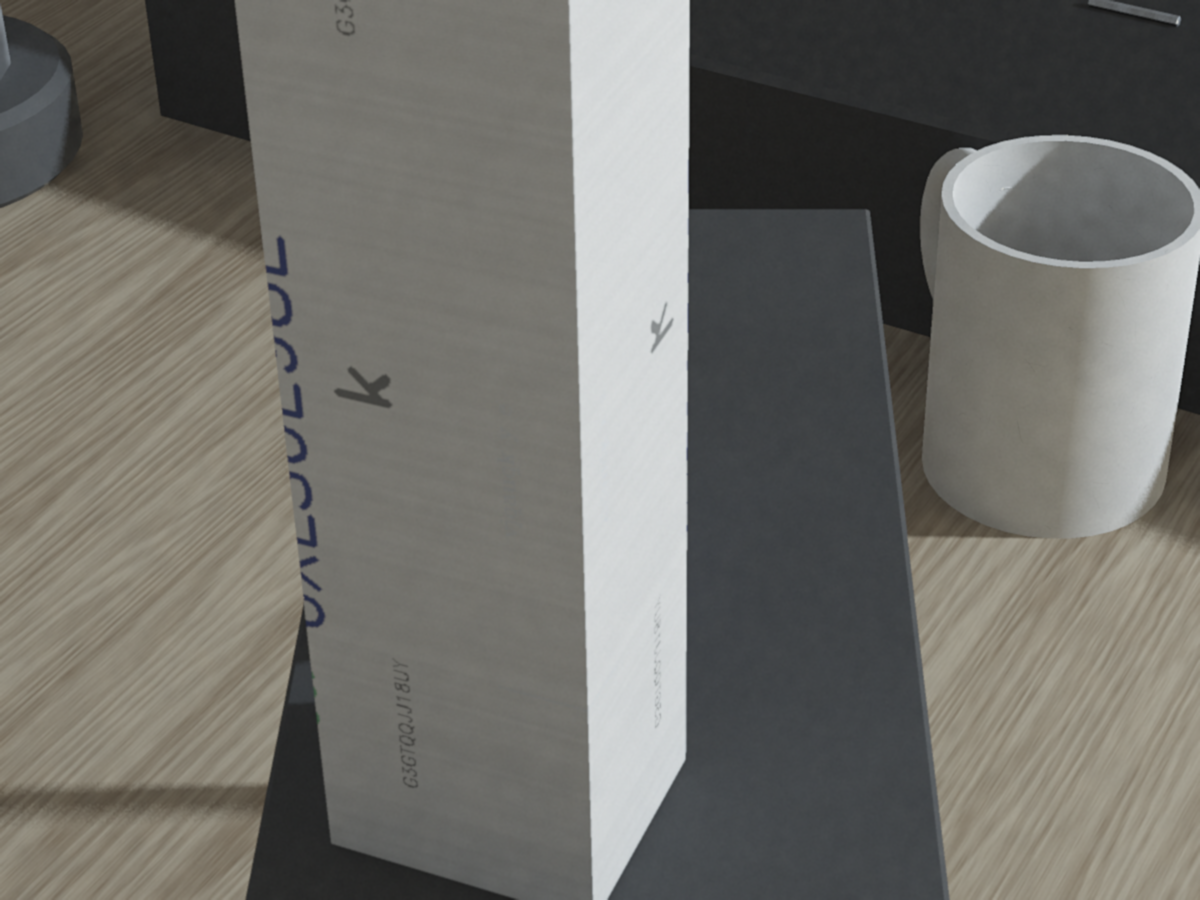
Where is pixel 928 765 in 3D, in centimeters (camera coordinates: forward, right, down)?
(40.1, 5.4, 5.2)

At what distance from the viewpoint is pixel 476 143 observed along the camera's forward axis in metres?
0.300

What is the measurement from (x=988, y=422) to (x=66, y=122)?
366mm

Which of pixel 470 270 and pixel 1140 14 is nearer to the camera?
pixel 470 270

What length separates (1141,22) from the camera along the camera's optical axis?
95.2 cm

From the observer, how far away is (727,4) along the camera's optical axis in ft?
3.186

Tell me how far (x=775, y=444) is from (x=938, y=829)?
0.347 feet

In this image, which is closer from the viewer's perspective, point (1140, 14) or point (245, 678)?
point (245, 678)

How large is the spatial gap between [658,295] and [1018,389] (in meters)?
0.352

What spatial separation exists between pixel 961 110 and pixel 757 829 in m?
0.550

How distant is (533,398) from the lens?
319 mm

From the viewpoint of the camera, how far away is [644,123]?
316 mm

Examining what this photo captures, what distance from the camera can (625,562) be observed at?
349 millimetres

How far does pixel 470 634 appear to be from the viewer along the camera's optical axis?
0.349 metres

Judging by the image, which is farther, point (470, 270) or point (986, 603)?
point (986, 603)

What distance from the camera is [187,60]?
88.8cm

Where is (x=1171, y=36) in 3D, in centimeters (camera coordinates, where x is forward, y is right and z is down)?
(94.2, 21.9, -15.9)
